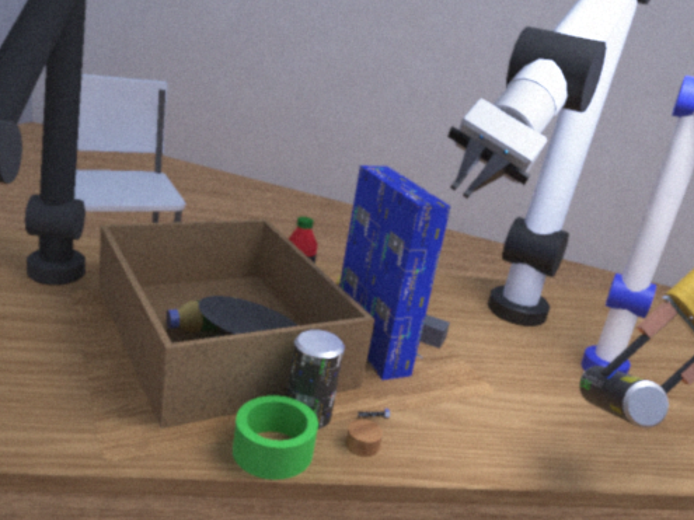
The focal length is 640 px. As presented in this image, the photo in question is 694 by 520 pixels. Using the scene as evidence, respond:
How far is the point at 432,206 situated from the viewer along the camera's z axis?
909 mm

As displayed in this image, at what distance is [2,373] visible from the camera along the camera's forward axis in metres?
0.89

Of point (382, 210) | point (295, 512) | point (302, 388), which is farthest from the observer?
point (295, 512)

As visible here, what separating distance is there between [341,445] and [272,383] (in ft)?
0.41

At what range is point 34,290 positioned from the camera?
3.608 feet

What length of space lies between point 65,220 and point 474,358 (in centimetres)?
73.3

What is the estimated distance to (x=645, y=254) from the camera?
3.381 feet

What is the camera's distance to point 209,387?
84.2 cm

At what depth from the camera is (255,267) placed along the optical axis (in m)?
1.27

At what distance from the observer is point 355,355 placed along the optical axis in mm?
949

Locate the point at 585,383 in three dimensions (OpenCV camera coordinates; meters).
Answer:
(0.309, 0.160, 0.829)

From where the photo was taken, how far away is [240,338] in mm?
833

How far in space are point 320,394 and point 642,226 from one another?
1.937ft

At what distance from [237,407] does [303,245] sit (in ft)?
1.24

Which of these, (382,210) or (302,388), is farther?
(382,210)

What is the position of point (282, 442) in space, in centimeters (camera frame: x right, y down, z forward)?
(-7.6, 21.6, 77.0)

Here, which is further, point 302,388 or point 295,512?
point 295,512
